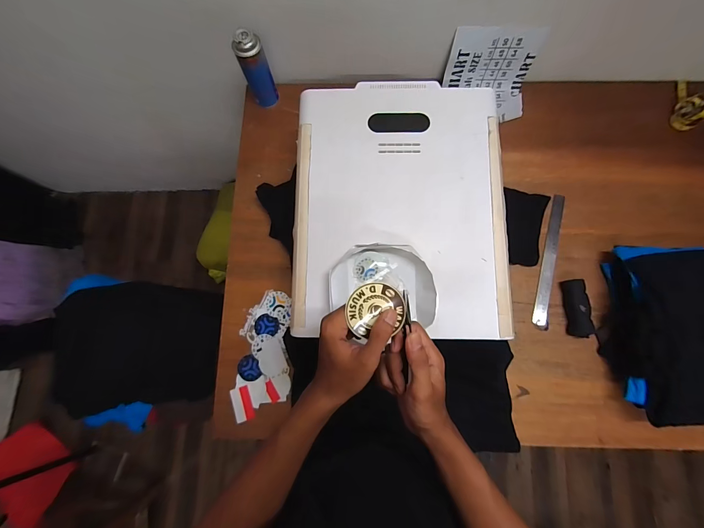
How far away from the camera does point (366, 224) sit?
1.942ft

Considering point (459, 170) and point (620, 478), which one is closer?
point (459, 170)

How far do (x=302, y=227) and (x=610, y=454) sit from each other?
5.654 feet

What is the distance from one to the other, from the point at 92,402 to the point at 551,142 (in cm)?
140.5

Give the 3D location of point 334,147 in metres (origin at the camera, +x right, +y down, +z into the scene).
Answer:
(-0.034, -0.234, 0.612)

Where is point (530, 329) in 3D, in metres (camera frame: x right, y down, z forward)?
(0.413, 0.151, 0.702)

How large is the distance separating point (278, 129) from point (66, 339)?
2.831 ft

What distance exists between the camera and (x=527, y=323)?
2.312 ft

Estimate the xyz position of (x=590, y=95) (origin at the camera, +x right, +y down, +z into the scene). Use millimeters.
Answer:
(627, -443, 797)

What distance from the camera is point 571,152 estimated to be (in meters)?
0.772

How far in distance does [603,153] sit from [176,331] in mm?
1255

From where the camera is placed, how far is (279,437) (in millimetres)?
343

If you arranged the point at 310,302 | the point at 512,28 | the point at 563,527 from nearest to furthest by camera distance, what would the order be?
the point at 310,302
the point at 512,28
the point at 563,527

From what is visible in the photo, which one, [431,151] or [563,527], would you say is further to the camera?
[563,527]

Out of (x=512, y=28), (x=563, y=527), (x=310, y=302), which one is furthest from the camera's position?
(x=563, y=527)

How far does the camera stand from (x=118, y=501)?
130.3 centimetres

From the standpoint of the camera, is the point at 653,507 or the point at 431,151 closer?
the point at 431,151

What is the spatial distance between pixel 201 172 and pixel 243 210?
4.166 feet

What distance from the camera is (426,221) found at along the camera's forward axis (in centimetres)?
58.0

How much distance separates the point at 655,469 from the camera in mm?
1322

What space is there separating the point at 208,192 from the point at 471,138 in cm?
148.4

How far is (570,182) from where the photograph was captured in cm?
76.0

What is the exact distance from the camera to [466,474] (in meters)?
0.343
